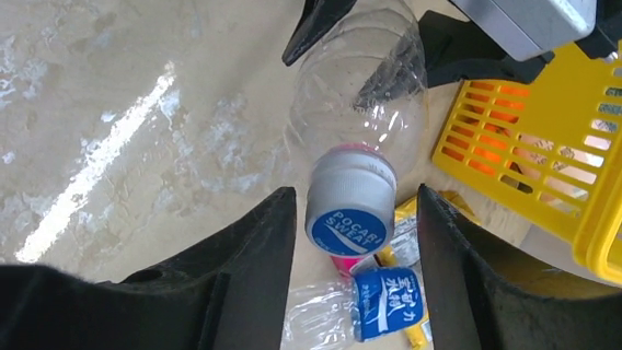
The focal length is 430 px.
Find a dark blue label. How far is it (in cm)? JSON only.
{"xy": [390, 304], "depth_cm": 44.7}
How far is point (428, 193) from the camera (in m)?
0.136
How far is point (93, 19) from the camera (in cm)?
31.8
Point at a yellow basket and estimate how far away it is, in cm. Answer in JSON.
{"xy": [573, 149], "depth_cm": 37.7}
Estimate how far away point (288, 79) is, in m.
0.413
